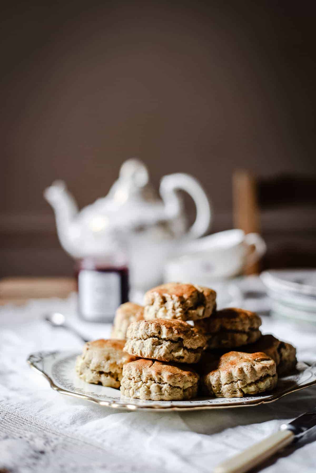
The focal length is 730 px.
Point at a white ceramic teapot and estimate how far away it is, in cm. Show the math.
Pixel: (132, 220)
Edge pixels: (57, 224), (210, 215)
Apparent size = sqrt((210 - 57)^2 + (224 - 215)^2) = 153 px
Actual size: about 21.9 cm
Distance = focal length * actual size / apparent size = 730 * 21.9 / 153 = 104.5 cm
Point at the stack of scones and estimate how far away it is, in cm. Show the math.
Pixel: (186, 348)
Edge pixels: (85, 346), (295, 350)
Apparent size = sqrt((295 - 85)^2 + (350 - 346)^2) = 210 px
Actual size: about 17.4 cm
Distance = focal length * actual size / apparent size = 730 * 17.4 / 210 = 60.5 cm
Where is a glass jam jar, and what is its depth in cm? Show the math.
Pixel: (101, 286)
Edge pixels: (94, 321), (109, 254)
Apparent size = sqrt((109 - 94)^2 + (321 - 254)^2) = 69 px
Actual size: about 8.2 cm
Distance = focal length * actual size / apparent size = 730 * 8.2 / 69 = 86.8 cm
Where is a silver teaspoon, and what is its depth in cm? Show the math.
Pixel: (61, 323)
Edge pixels: (46, 313), (88, 340)
Apparent size = sqrt((88 - 46)^2 + (340 - 313)^2) = 50 px
Actual size: about 5.6 cm
Distance = focal length * actual size / apparent size = 730 * 5.6 / 50 = 81.8 cm
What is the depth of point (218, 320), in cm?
62.5
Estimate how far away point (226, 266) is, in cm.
97.6
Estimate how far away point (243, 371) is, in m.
0.578
